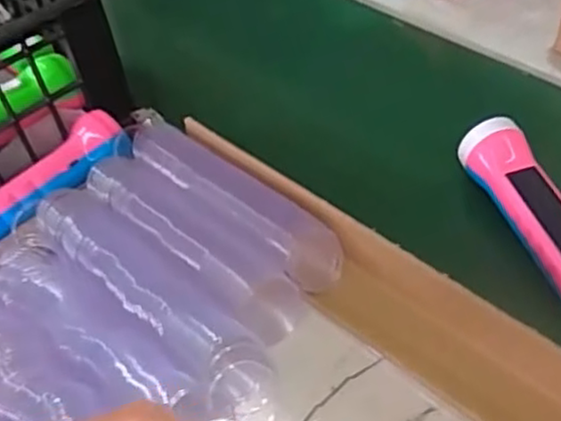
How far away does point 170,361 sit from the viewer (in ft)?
1.423

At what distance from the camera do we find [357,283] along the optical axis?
1.542ft

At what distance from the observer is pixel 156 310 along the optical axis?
0.456 m

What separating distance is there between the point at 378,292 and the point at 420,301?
31 mm

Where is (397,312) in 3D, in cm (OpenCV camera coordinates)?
(8.0, 7.0, 44.8)

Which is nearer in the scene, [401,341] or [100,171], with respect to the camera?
[401,341]

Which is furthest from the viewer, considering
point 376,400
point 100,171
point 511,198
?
point 100,171

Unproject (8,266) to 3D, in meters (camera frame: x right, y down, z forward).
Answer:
(-0.189, 0.041, 0.498)

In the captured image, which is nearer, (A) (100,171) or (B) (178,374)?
(B) (178,374)

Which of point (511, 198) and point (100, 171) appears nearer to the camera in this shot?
point (511, 198)

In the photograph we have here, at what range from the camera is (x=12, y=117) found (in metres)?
0.560

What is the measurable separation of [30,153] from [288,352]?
0.286 m

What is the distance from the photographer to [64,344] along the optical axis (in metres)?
0.447

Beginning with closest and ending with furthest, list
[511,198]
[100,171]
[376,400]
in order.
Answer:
[376,400] → [511,198] → [100,171]

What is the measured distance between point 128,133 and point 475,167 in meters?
0.282

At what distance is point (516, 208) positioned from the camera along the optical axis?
0.494 metres

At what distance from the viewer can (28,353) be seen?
1.462 feet

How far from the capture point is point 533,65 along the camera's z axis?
2.228 ft

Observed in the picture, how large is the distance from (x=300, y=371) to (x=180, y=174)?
0.192 metres

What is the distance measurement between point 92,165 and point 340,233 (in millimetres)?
210

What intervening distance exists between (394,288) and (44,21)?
1.089 ft

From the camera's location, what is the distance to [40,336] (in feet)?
1.489

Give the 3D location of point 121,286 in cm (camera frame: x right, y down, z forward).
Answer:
(-10.7, 5.3, 47.5)
